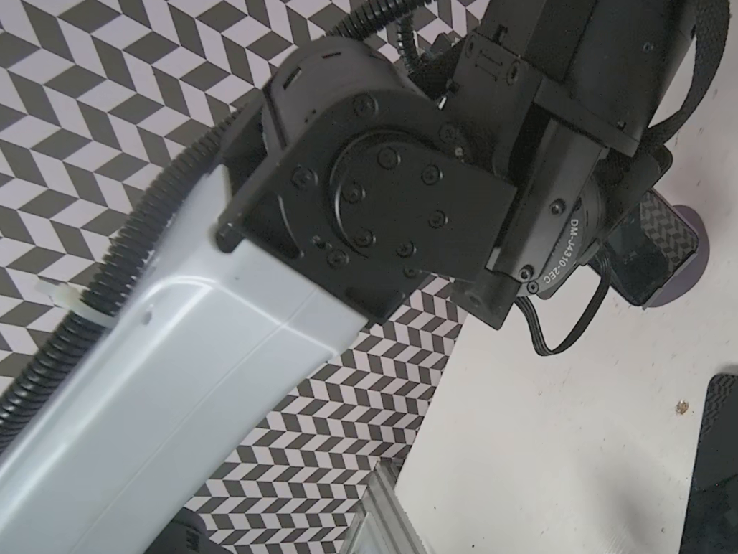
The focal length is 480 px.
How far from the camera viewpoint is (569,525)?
0.386 meters

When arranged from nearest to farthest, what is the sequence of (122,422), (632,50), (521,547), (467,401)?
1. (632,50)
2. (122,422)
3. (521,547)
4. (467,401)

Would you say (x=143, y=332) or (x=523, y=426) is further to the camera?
(x=523, y=426)

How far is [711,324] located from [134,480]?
1.215 feet

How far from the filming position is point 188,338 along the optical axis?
175 mm

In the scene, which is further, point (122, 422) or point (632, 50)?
point (122, 422)

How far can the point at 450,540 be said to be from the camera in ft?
1.748

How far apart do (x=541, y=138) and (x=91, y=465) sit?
193mm

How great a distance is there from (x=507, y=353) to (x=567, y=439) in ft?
0.436

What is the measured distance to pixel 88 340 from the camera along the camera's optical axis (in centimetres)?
19.0

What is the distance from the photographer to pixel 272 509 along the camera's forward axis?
2.316 feet

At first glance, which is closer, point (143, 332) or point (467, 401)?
point (143, 332)

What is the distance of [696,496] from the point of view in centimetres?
28.5

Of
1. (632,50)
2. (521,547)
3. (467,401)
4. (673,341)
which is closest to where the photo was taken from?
(632,50)

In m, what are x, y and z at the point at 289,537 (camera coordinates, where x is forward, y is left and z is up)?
(0.732, 0.115, -0.368)

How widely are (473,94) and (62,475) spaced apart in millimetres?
188

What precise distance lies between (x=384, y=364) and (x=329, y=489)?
0.664ft

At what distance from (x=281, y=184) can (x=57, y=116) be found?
42.9cm

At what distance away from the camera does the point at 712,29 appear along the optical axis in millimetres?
150

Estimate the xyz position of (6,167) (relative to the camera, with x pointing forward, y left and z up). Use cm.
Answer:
(52.1, 27.8, 7.4)

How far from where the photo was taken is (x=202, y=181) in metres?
0.180

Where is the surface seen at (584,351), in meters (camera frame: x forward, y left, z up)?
(0.426, -0.208, -0.066)

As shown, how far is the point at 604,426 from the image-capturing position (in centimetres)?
38.2
